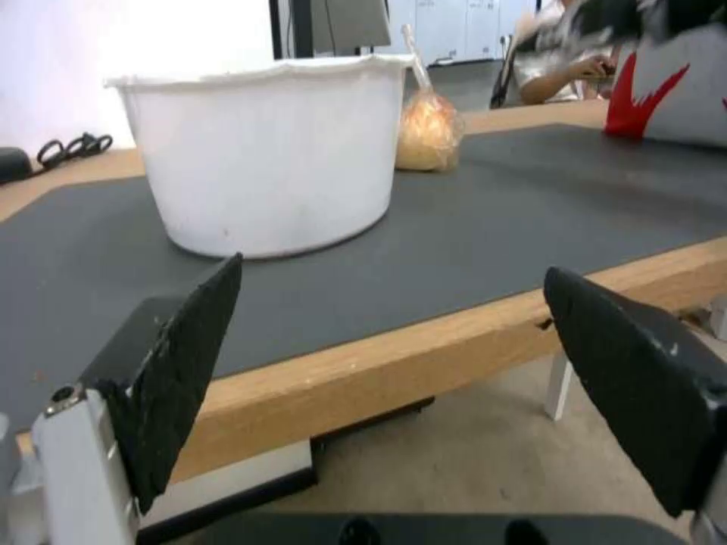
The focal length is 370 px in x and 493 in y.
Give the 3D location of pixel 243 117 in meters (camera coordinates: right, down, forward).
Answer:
(-0.070, -0.068, 0.211)

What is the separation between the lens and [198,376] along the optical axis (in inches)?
3.81

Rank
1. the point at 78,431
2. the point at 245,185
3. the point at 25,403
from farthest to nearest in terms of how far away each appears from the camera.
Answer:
1. the point at 245,185
2. the point at 25,403
3. the point at 78,431

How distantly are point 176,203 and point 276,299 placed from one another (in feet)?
0.30

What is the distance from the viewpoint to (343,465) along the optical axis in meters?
1.10

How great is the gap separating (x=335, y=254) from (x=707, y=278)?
0.27 m

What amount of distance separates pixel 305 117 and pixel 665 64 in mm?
485

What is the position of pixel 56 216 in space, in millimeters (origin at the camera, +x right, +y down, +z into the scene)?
(-303, -43, 353)

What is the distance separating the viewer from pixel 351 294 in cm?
22.6

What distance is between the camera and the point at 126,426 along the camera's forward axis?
0.231 feet

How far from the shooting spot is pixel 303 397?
7.01 inches

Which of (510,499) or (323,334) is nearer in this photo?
(323,334)

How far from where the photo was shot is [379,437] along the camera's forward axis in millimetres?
1179

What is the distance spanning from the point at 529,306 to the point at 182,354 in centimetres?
19.1

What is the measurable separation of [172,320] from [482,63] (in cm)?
353.1

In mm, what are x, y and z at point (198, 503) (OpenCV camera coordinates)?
(-442, 460, 963)

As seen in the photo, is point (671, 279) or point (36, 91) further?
point (36, 91)

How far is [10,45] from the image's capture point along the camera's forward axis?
59.6 centimetres

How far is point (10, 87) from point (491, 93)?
332.6 cm

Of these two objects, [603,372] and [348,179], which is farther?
[348,179]

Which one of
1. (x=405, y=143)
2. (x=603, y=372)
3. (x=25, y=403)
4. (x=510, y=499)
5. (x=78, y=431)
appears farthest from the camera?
(x=510, y=499)

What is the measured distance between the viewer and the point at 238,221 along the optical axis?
240mm

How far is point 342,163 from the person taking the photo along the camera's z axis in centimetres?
25.0
